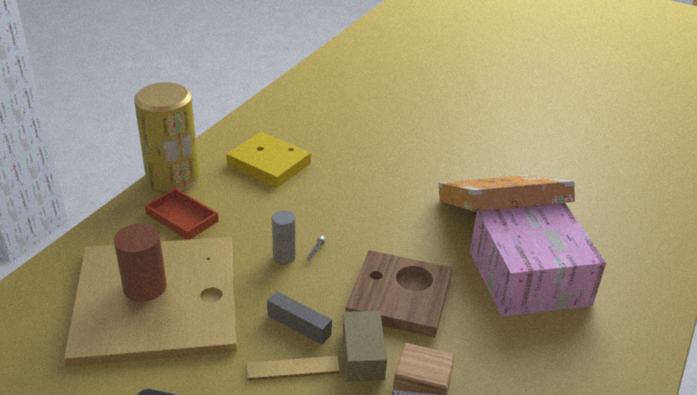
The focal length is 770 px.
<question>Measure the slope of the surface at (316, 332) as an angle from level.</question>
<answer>about 89°</answer>
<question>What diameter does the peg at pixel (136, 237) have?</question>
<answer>about 1.7 inches</answer>
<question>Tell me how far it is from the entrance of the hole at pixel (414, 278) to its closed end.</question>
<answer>about 0.5 inches</answer>
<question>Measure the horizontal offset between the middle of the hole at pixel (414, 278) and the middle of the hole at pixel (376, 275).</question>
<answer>about 1.6 inches</answer>
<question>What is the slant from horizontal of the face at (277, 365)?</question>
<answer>about 0°</answer>
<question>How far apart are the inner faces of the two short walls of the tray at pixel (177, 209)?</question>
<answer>about 2.7 inches</answer>
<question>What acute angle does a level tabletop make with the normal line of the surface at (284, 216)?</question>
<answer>about 90°</answer>
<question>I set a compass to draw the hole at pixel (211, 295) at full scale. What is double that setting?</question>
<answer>about 0.9 inches</answer>
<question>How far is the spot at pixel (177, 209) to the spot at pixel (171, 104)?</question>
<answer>about 5.0 inches</answer>
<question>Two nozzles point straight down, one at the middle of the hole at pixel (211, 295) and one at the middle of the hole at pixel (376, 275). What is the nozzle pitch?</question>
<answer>about 6.9 inches</answer>
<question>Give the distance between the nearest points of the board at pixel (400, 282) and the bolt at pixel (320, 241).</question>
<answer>about 2.1 inches</answer>
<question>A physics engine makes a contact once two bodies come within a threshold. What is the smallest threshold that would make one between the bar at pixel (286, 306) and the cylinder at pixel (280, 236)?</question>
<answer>about 2.5 inches</answer>
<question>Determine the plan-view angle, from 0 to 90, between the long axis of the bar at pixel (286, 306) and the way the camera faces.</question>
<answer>about 58°</answer>
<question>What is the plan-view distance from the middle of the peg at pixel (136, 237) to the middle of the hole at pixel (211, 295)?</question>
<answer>about 2.8 inches</answer>
